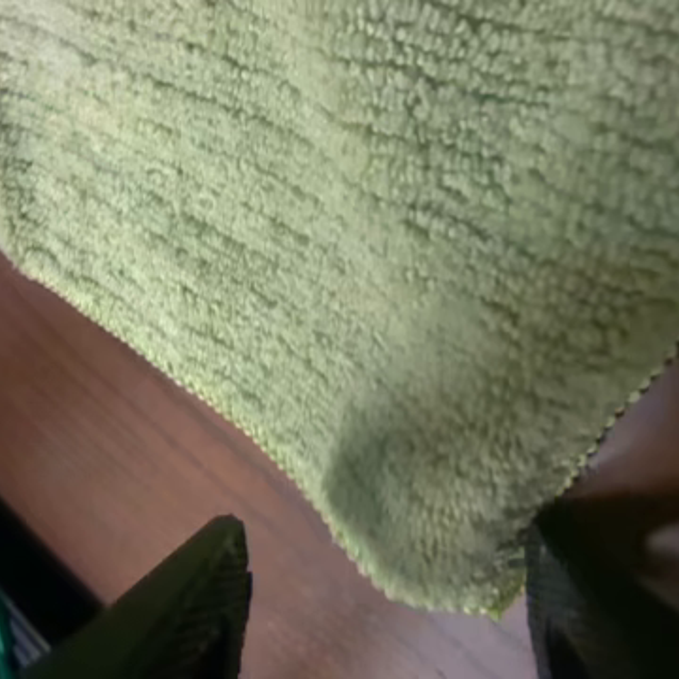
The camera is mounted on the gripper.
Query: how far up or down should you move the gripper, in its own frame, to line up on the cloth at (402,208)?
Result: up 2.0 inches
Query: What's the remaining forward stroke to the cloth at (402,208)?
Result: 0.5 inches
